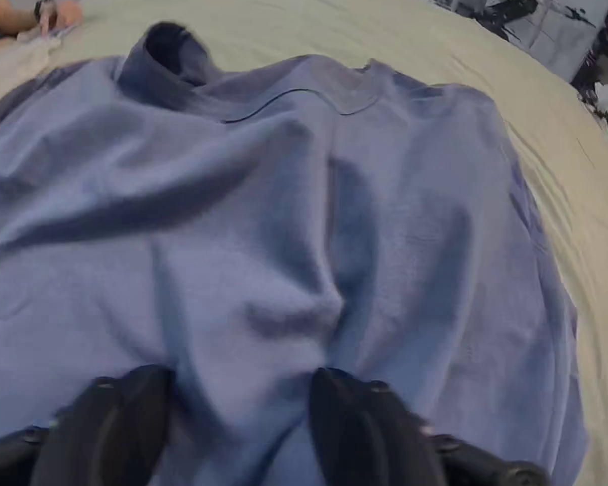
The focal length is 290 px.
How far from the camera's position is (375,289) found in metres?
0.160

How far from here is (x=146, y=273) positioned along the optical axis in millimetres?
135

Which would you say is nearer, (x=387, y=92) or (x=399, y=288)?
(x=399, y=288)

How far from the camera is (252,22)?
0.263 meters

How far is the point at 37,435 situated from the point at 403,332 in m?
0.181

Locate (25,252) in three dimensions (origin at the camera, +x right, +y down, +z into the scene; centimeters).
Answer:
(-17.0, 0.5, 11.7)

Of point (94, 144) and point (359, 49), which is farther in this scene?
point (359, 49)

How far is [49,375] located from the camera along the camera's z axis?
9.6cm

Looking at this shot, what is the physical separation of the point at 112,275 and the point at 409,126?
261mm

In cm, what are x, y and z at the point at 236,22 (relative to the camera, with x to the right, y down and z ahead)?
(-6.3, -25.7, 25.9)

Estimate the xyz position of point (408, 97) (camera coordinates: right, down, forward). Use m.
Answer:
(0.116, -0.151, 0.267)

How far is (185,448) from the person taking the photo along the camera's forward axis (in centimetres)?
10.6

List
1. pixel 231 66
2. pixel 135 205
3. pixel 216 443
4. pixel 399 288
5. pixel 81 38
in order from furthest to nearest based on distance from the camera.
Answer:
pixel 81 38
pixel 231 66
pixel 399 288
pixel 135 205
pixel 216 443

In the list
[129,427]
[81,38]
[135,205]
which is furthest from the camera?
[81,38]

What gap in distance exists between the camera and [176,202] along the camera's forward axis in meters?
0.147

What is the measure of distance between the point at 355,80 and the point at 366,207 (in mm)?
160

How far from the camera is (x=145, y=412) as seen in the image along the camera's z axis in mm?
84

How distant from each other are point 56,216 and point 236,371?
0.451ft

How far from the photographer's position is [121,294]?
4.95 inches

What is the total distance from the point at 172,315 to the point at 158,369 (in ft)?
0.097

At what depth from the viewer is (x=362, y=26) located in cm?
30.6

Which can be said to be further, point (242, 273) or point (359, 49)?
point (359, 49)

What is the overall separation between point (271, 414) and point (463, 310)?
128 mm
